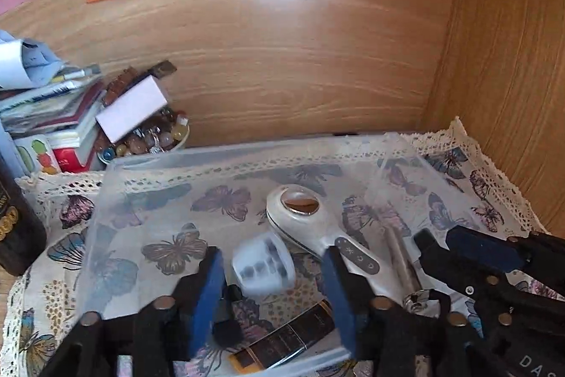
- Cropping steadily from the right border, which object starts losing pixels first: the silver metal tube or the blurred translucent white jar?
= the silver metal tube
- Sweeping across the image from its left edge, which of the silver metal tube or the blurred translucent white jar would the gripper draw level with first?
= the blurred translucent white jar
